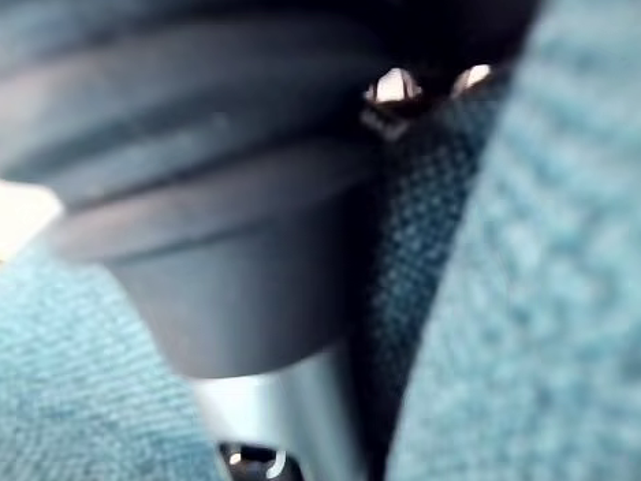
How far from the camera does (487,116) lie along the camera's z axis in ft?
0.32

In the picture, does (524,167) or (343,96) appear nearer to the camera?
(524,167)

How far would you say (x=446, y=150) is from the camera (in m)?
0.10

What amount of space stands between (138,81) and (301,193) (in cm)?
3.3

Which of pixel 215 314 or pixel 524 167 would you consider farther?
pixel 215 314

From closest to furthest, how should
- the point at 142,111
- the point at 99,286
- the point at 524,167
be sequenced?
the point at 524,167
the point at 142,111
the point at 99,286

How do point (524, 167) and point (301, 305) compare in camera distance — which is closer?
point (524, 167)

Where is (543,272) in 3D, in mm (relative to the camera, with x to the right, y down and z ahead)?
(37, 5, 65)

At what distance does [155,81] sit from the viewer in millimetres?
76

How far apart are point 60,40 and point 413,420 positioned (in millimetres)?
94

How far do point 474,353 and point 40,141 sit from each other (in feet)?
0.29

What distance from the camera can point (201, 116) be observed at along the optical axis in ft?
0.26

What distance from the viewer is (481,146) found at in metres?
0.09

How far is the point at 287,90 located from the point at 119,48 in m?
0.03

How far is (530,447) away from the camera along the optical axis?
8.0 cm

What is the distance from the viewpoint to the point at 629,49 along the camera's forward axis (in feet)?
0.13

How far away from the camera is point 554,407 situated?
0.247 feet

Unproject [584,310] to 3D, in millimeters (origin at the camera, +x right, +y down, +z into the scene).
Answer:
(42, 11, 61)

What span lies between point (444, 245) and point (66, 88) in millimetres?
79

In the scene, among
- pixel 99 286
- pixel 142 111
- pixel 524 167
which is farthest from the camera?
pixel 99 286

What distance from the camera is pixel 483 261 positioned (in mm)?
64

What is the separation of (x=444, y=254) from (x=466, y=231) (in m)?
0.03

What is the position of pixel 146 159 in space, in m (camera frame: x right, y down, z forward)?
(-0.032, -0.015, 0.083)
